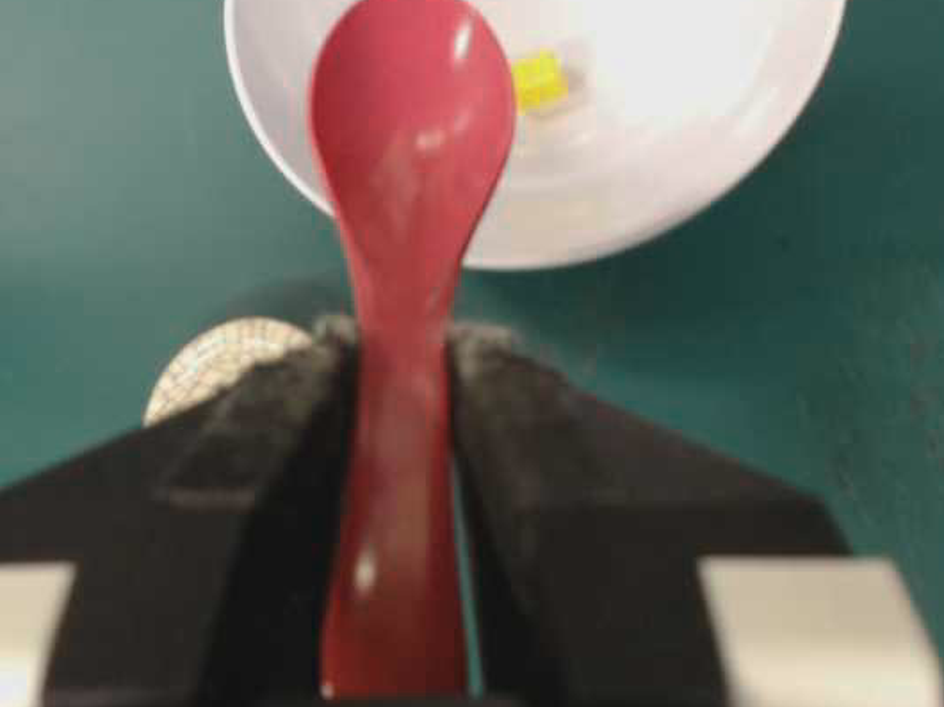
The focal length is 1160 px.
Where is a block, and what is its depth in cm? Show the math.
Location: (538, 81)
Opposite edges: (532, 57), (546, 107)
Apparent size = sqrt((546 - 532)^2 + (107 - 57)^2) = 52 px
Physical size ≈ 1.5 cm
Distance = focal length * physical size / apparent size = 1160 * 1.5 / 52 = 33.5 cm
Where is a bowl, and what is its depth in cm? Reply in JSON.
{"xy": [695, 20], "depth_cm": 32.0}
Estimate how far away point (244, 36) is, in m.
0.296
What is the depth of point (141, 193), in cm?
36.3
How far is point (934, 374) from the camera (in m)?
0.300
